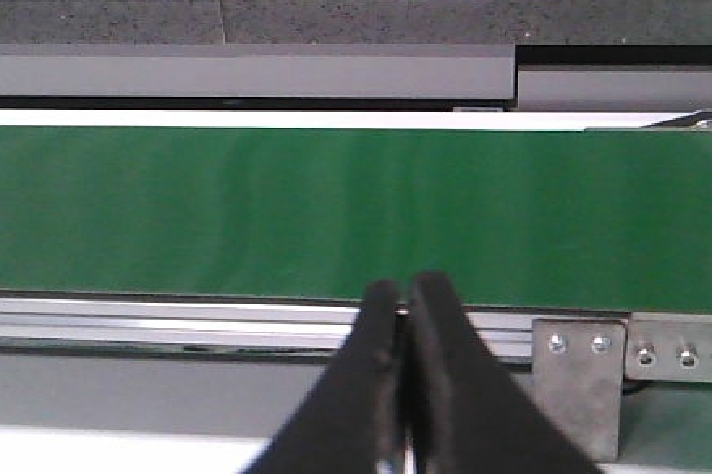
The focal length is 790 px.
Operator: State the up/down offset of the metal bracket located at (x=578, y=353) from the gripper's pointing line in the tool frame. Use a full sentence.
Robot: The gripper's vertical error to the metal bracket located at (x=578, y=353), expressed in its own frame, is 11 cm down.
Operator: Approach-axis distance from fingertips to the metal bracket located at (x=578, y=353), please. Use a full sentence.
Robot: Only counting the approach direction, the metal bracket located at (x=578, y=353) is forward of the fingertip plane by 14 cm.
Operator: In this wrist-cam shot, is the metal bracket located at (x=578, y=353) on the left or the right side of the fingers? Use a full sentence.
Robot: To center on the metal bracket located at (x=578, y=353), the arm must translate right.
